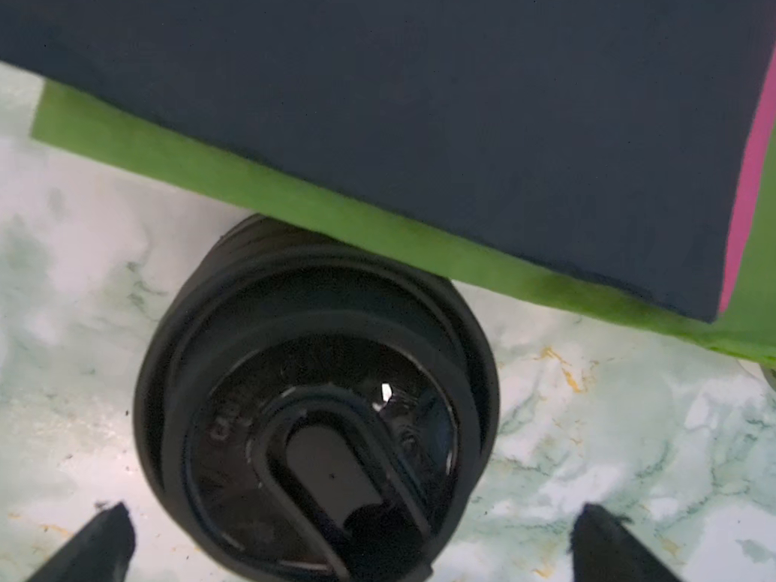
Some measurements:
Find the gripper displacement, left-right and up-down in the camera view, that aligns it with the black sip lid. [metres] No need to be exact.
left by 0.01, then up by 0.01
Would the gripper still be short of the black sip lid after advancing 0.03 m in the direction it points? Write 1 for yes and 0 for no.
0
